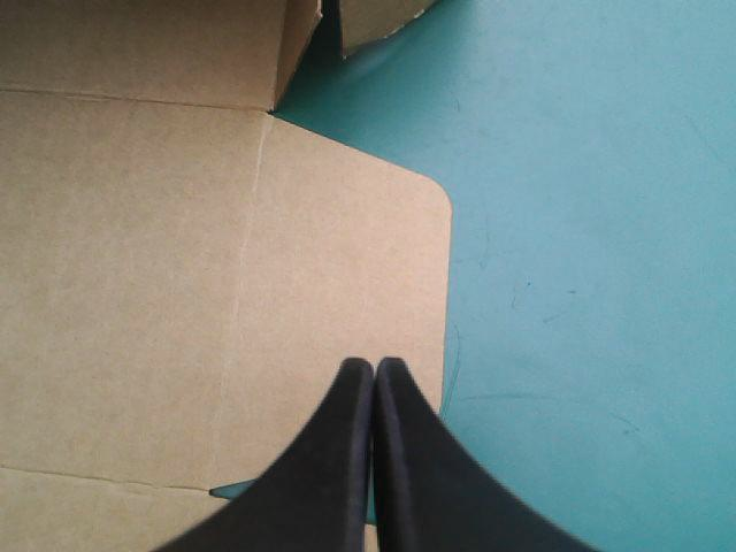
Looking at this photo, is the point at x=424, y=534 farther from the camera than the point at x=715, y=420?
Nope.

Quick one: depth of the point at x=690, y=265 in centimetres? Number only.
26.6

Do you think the point at x=291, y=461 or the point at x=97, y=382 is closer to the camera?
point at x=291, y=461

What distance is the point at x=474, y=237 from the camera at in centimetres? Number only.
27.2

What's the length of the vector from the point at x=424, y=534 to the point at x=97, y=382 in centimetres? Number only.
23.2

Judge whether the point at x=307, y=376 lies more than 40 centimeters away from the camera.
Nope.

Work out how far the point at x=474, y=237 is from the point at x=690, y=265. In centimetres, please. Number only.
10.0

